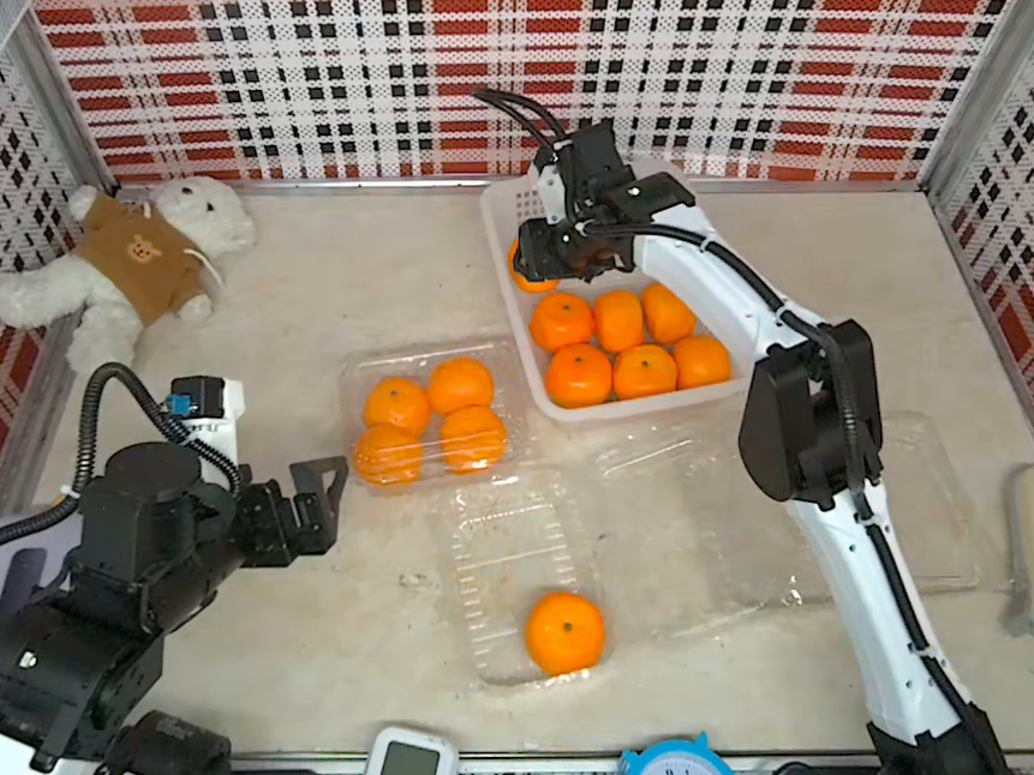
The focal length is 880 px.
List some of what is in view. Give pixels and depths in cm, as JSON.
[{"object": "orange two right container", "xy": [578, 376], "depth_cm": 97.5}, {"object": "white teddy bear", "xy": [132, 262], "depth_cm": 105.2}]
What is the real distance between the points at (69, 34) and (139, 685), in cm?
83.8
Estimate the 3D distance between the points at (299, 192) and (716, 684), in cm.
84.0
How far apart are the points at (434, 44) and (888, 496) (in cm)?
73.7
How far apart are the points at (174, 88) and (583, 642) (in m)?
0.84
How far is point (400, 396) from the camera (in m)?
0.96
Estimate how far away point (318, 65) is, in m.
1.13
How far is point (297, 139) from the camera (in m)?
1.24
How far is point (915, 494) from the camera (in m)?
0.94
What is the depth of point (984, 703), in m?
0.67
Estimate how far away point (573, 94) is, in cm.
118.5
